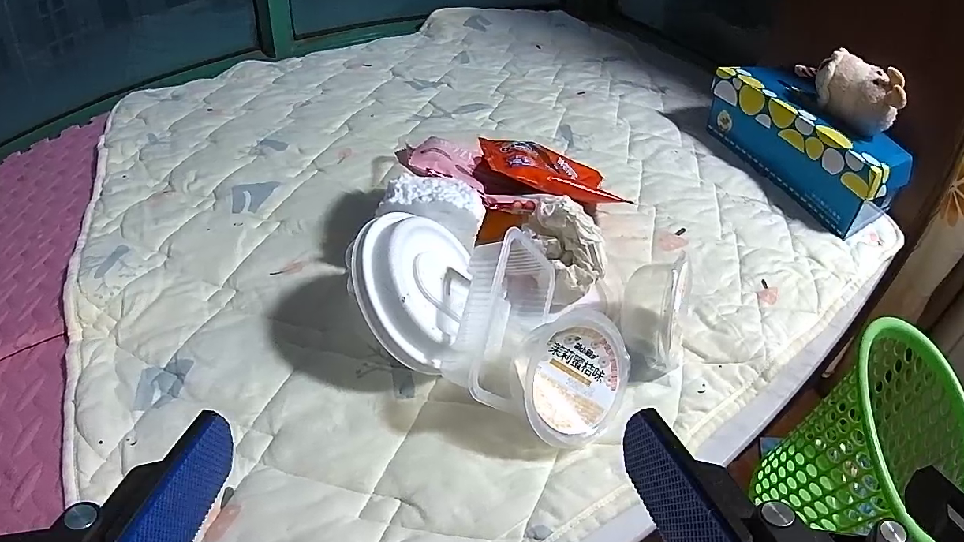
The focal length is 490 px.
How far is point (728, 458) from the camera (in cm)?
22.9
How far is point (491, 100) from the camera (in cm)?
53.2
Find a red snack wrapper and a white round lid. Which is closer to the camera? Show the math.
Red snack wrapper: pixel (528, 162), depth ~ 33.2 cm
White round lid: pixel (409, 270), depth ~ 25.1 cm
Compare the depths: 25.1 < 33.2
Answer: white round lid
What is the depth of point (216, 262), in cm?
33.9
